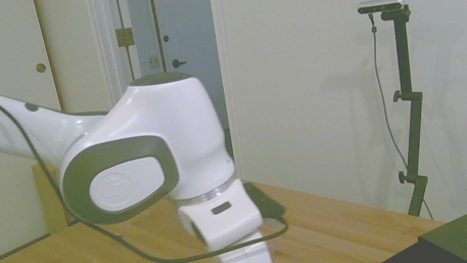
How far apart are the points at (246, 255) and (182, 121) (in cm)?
15.3
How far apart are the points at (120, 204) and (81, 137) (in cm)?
9.7
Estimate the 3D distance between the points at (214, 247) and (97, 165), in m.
0.139
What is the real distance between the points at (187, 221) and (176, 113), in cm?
12.6
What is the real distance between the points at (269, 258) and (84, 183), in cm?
20.0
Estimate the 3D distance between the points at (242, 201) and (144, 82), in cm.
16.4
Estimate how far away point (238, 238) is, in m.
0.411
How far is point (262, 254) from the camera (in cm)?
41.8
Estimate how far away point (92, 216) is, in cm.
38.9
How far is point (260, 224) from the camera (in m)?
0.421
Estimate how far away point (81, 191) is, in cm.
37.8
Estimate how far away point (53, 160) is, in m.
0.474
